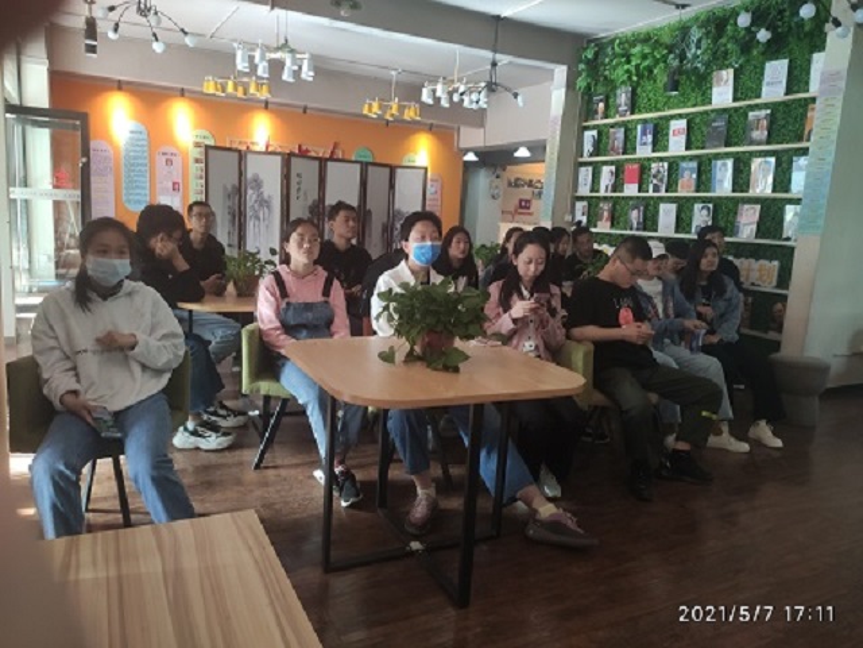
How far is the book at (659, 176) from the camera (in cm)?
598.5
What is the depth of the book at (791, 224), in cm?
506.5
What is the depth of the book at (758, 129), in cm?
533.0
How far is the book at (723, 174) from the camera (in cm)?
562.8
